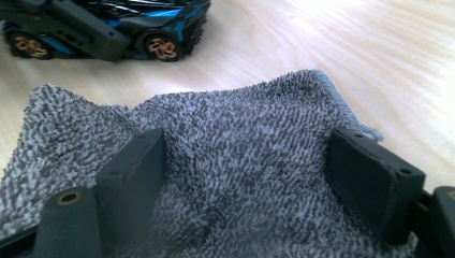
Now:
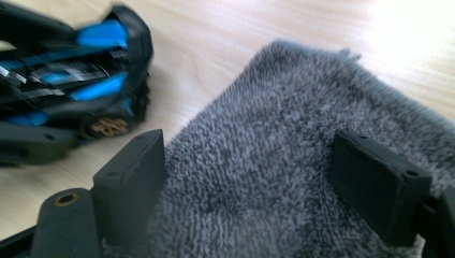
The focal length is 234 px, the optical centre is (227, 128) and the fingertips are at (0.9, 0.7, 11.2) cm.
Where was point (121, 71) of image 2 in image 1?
[183, 5]
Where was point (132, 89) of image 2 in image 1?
[187, 17]
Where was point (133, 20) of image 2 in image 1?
out of view
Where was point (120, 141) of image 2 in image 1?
[168, 65]
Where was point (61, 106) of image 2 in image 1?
[129, 17]
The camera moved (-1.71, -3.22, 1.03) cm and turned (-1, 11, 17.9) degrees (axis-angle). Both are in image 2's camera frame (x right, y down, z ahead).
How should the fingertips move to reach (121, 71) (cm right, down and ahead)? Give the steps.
In image 1: (183, 5)
Lens distortion: small
With the camera's turn undone = (183, 5) rotated by (1, -11, -17.9) degrees = (94, 19)
Parallax in y = 19 - 71 = -52 px
Pixels from centre = 19 - 128 = -109 px
Depth = (focal length · move down - pixels from centre · move ahead) / parallax = (234 · (-3.22) - (-109) · 1.03) / (-52) = (-753.48 - (-112.27)) / (-52) = -641.21 / (-52) = 12.3 cm
Right of the camera = (x - centre x) · depth / focal length = (121 - 227) · 12.3 / 234 = -5.6 cm
Down from the camera = (y - centre y) · depth / focal length = (71 - 128) · 12.3 / 234 = -3.0 cm
From the fingertips = (right, down, depth) - fingertips = (-5.6, -3.0, 12.3) - (0.9, 0.7, 11.2) = (-6.5, -3.7, 1.1) cm
Would closing now pinch that exact spot? no
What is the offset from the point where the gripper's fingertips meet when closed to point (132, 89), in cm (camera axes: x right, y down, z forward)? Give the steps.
In image 1: (187, 17)
Lens distortion: small
With the camera's turn undone = (187, 17) rotated by (1, -11, -17.9) degrees = (102, 31)
Parallax in y = 31 - 89 = -58 px
Pixels from centre = 31 - 128 = -97 px
Depth = (focal length · move down - pixels from centre · move ahead) / parallax = (234 · (-3.22) - (-97) · 1.03) / (-58) = (-753.48 - (-99.91)) / (-58) = -653.57 / (-58) = 11.3 cm
Right of the camera = (x - centre x) · depth / focal length = (132 - 227) · 11.3 / 234 = -4.6 cm
Down from the camera = (y - centre y) · depth / focal length = (89 - 128) · 11.3 / 234 = -1.9 cm
From the fingertips = (right, down, depth) - fingertips = (-4.6, -1.9, 11.3) - (0.9, 0.7, 11.2) = (-5.5, -2.6, 0.1) cm
Would closing now pinch that exact spot? no
